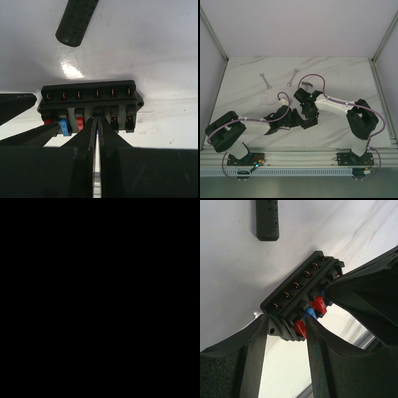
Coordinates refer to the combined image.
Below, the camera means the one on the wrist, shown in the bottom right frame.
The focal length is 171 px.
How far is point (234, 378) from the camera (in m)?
0.06
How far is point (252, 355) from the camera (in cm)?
8.6
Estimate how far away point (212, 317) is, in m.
0.13
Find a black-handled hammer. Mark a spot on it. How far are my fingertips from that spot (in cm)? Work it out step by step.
Where the fingertips would meet: pixel (279, 316), depth ≈ 15.0 cm
Black-handled hammer: pixel (267, 214), depth ≈ 12.9 cm
Ahead = object depth - fingertip depth = 12.9 - 15.0 = -2.1 cm
Right of the fingertips ≈ -0.8 cm
Down from the fingertips ≈ -8.0 cm
Total distance = sqrt(ahead^2 + right^2 + down^2) = sqrt((-2.1)^2 + (-0.8)^2 + (-8.0)^2) = 8.3 cm
